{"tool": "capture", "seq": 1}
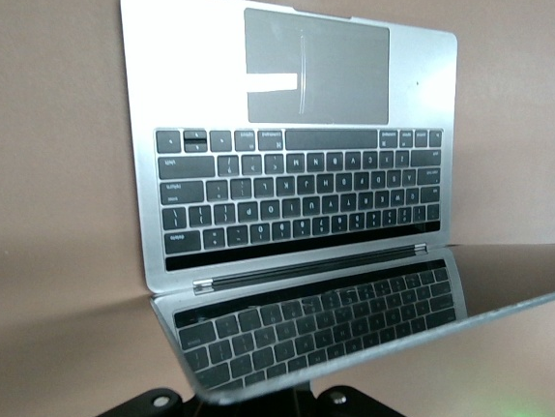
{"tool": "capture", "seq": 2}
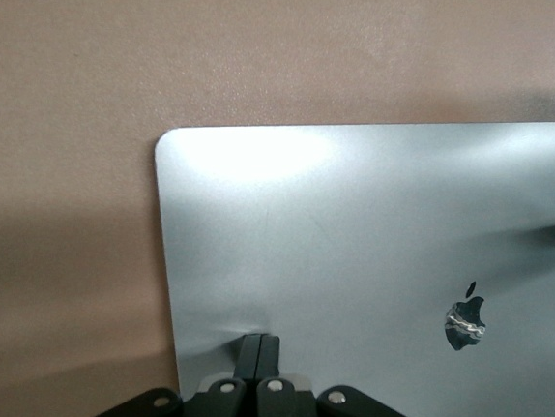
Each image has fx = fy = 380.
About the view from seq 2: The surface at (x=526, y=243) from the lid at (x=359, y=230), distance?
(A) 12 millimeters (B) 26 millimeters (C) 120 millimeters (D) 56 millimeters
C
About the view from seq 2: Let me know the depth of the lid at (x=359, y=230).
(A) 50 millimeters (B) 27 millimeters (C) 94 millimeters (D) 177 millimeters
D
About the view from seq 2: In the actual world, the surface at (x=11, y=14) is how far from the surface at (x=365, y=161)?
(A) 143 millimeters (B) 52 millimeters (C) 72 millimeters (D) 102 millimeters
A
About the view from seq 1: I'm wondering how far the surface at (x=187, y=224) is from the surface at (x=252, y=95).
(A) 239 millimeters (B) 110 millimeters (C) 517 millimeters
B
